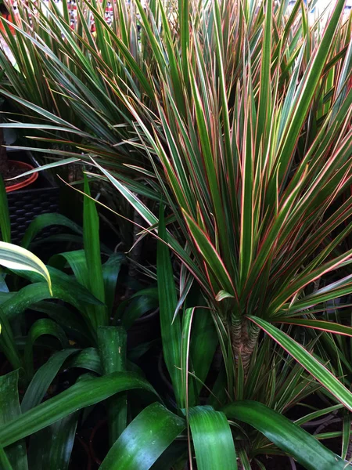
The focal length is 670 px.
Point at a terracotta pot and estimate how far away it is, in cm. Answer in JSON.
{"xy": [26, 179], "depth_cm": 171.2}
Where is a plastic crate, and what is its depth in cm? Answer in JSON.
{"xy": [31, 200], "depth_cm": 161.7}
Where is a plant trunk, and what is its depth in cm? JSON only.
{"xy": [243, 340], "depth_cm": 105.0}
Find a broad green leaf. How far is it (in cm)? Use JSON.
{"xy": [113, 364], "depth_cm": 106.1}
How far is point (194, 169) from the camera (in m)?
0.997
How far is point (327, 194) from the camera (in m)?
0.942
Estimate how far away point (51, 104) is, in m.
1.474
